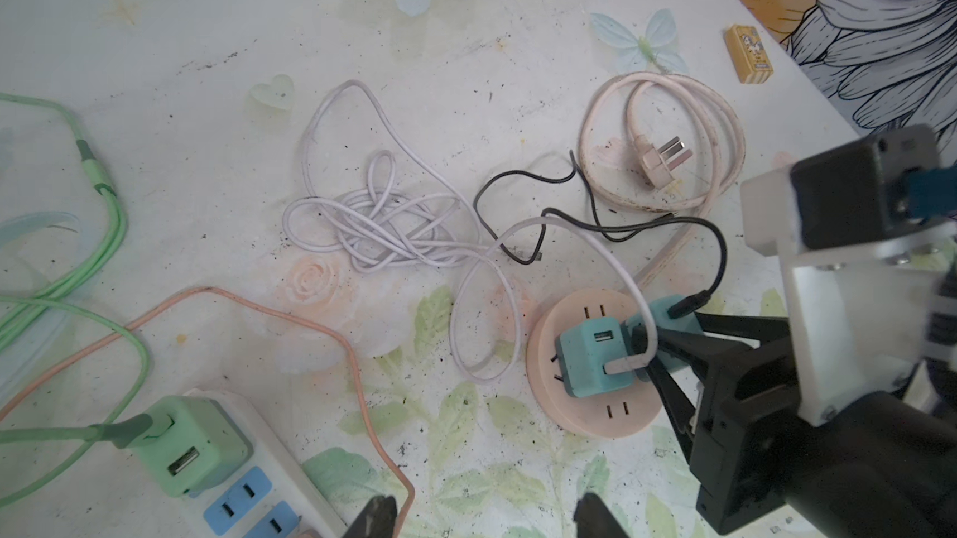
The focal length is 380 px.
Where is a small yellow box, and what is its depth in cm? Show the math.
Position in the image: (754, 69)
Edges: (736, 25), (759, 82)
Size in the image = √((759 - 736)² + (82 - 25)²) = 61 px
Real size ≈ 6.5 cm
Depth = focal length · real size / size in the image = 380 · 6.5 / 61 = 40.5 cm
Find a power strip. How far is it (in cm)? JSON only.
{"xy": [293, 492], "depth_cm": 21.5}
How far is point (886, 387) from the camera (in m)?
0.15
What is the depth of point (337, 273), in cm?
28.1
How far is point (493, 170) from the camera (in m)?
0.33
